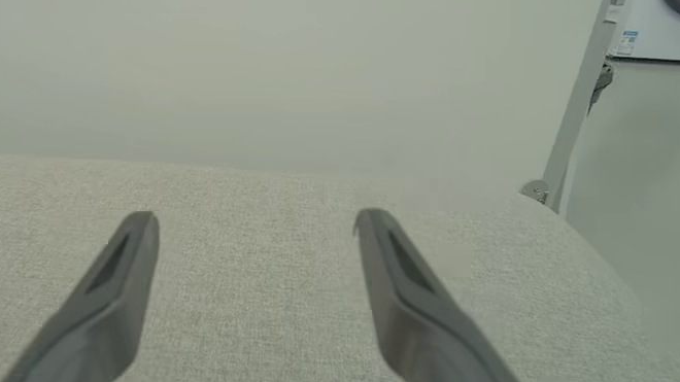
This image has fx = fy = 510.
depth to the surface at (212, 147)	70.6 centimetres
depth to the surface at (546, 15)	64.5 centimetres
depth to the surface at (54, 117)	67.0 centimetres
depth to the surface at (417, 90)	68.1 centimetres
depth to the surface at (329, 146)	71.4 centimetres
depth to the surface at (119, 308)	7.4 centimetres
